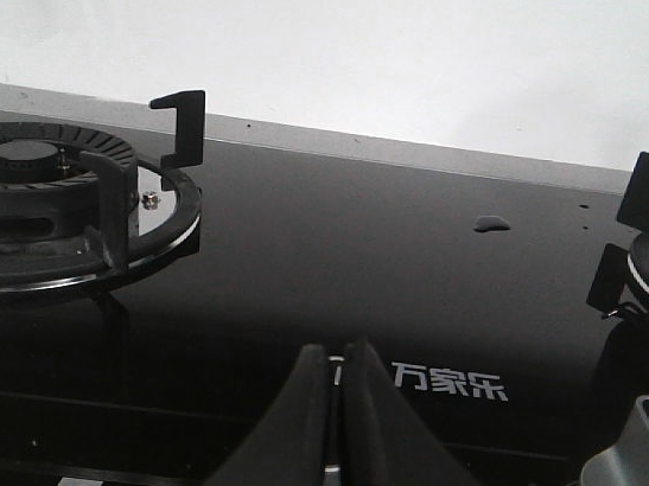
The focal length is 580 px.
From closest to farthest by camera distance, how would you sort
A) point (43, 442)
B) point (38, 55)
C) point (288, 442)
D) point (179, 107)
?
point (288, 442) < point (43, 442) < point (179, 107) < point (38, 55)

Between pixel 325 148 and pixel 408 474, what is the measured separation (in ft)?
1.475

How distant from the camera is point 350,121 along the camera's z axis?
1.815 feet

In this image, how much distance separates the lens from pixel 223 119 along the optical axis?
0.547m

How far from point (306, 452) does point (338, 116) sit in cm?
49.7

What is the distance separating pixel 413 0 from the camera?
50.3 centimetres

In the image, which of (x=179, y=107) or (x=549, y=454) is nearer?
(x=549, y=454)

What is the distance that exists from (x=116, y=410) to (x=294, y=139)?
348 mm

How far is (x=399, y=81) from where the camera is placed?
534mm

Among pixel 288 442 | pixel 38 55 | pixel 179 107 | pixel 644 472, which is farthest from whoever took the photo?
pixel 38 55

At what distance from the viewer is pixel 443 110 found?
0.546 m

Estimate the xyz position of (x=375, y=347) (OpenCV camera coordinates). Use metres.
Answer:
(0.023, 0.047, 0.261)

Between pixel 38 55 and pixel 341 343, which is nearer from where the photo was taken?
pixel 341 343

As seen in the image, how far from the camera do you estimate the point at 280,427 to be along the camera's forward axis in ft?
0.272

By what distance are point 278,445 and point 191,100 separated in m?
0.315

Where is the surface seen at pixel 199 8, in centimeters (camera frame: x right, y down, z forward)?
(-10.9, -20.5, 51.0)

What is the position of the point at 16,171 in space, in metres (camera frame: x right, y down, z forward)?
(-0.157, -0.037, 0.305)

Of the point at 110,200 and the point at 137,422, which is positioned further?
the point at 110,200

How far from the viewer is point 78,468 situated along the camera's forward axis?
7.39 inches

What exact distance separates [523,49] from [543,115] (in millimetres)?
66

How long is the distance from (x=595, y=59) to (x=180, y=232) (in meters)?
0.410

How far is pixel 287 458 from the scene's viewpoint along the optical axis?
0.247 ft

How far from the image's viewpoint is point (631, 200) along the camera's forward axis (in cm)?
38.5
